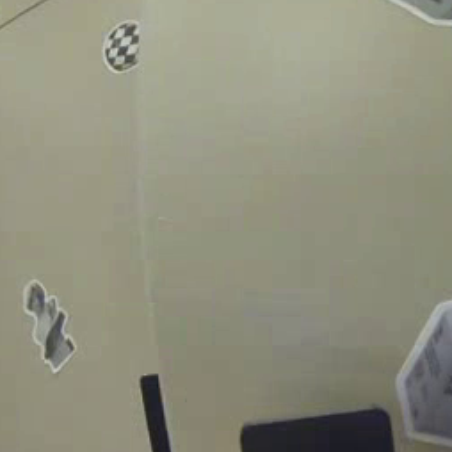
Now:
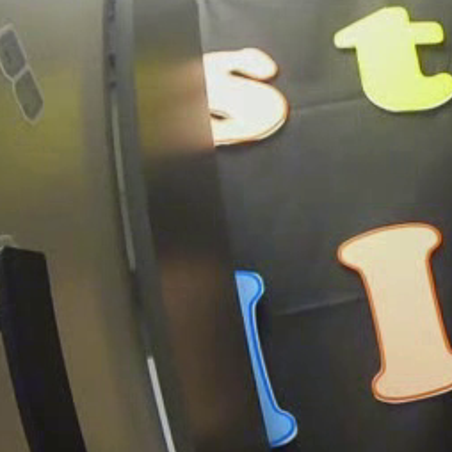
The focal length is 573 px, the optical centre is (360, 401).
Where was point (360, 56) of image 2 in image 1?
out of view
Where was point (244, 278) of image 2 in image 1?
out of view
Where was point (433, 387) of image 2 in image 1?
out of view
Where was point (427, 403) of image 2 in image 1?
out of view
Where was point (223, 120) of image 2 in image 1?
out of view
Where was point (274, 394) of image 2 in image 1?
out of view
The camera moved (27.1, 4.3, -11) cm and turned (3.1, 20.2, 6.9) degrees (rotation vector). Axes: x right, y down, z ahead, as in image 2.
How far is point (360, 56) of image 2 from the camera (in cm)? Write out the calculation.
Match in image 1: out of view, so can't triangulate
Depth by eye ≈ 87.7 cm
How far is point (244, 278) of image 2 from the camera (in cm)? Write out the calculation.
Match in image 1: out of view, so can't triangulate
Depth by eye ≈ 88.3 cm
